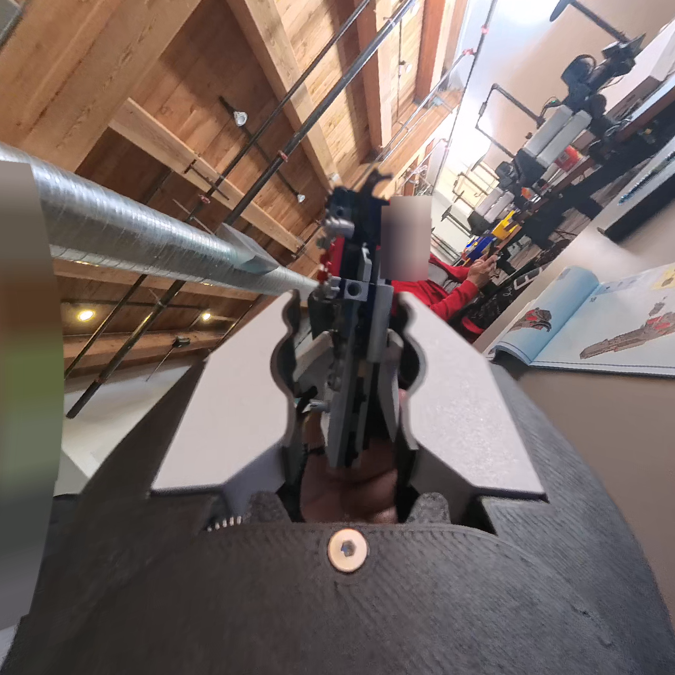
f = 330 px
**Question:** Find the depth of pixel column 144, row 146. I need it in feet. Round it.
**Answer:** 8 ft

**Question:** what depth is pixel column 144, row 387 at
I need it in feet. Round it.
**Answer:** 17 ft

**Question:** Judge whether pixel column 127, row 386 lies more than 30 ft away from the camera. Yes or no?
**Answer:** no

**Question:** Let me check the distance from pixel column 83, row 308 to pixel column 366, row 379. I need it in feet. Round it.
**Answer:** 15 ft

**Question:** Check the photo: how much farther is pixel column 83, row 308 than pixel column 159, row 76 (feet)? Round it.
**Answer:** 4 ft

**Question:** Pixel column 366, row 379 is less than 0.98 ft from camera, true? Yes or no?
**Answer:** yes

